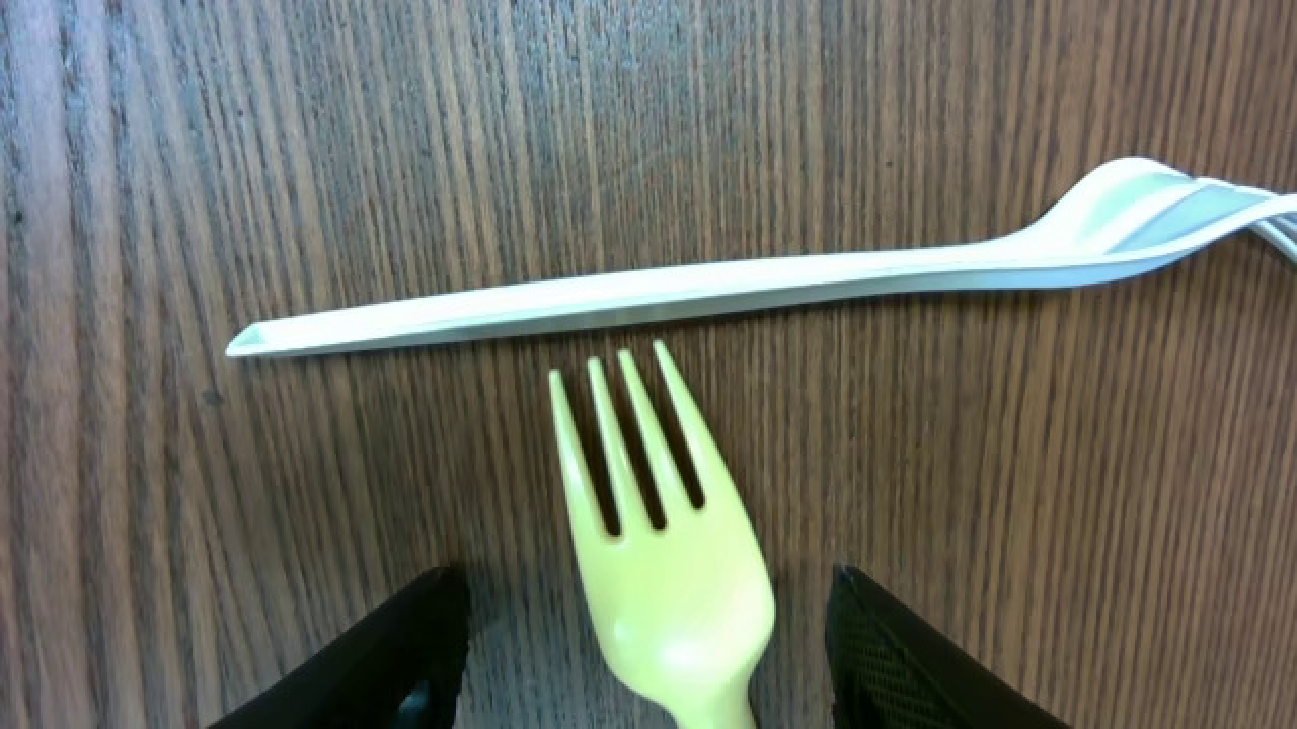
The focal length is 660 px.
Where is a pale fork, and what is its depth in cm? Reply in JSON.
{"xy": [673, 578], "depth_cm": 9.4}
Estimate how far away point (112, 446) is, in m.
0.088
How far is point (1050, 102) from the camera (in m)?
0.103
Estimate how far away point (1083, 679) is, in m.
0.123
